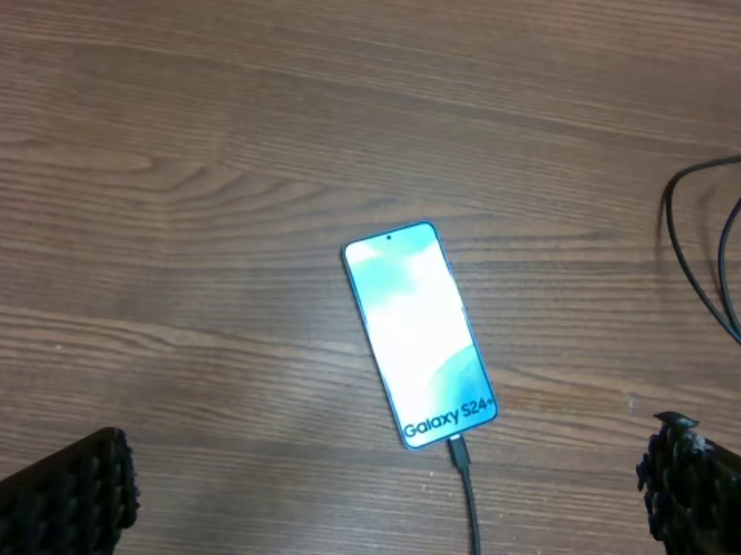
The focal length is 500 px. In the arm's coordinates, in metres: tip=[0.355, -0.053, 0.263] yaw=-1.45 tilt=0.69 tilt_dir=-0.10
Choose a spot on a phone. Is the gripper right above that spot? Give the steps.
Phone: at (416, 322)
Where the gripper would land: (304, 404)
Error right in the picture ≈ 0.080 m
Error up in the picture ≈ 0.060 m
Picture right, in the arm's axes = (cos(yaw), sin(yaw)) = (cos(-1.45), sin(-1.45)) = (0.121, -0.993)
Picture up, in the arm's axes = (-sin(yaw), cos(yaw)) = (0.993, 0.121)
Move = error right · picture right + error up · picture up = 0.080 · (0.121, -0.993) + 0.060 · (0.993, 0.121) = (0.069, -0.072) m
Target = tip + move = (0.355, -0.053) + (0.069, -0.072) = (0.424, -0.125) m
Distance to move = √(0.069² + (-0.072)²) = 0.100 m
Lined up (within 0.02 m)? 0.100 ≥ 0.02, so no
